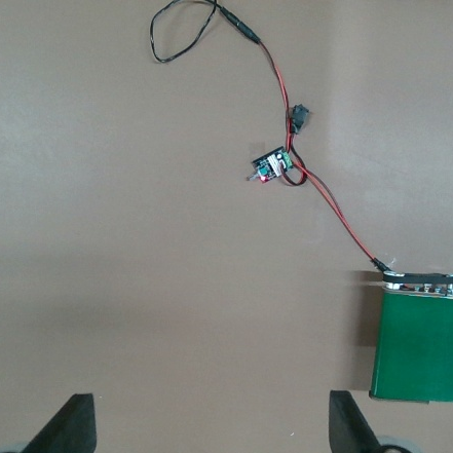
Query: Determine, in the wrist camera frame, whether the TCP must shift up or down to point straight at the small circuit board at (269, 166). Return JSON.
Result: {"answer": "up"}
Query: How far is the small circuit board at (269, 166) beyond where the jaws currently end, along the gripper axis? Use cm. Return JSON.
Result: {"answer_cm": 41.5}
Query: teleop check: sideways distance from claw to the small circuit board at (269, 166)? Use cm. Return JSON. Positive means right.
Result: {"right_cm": 5.2}
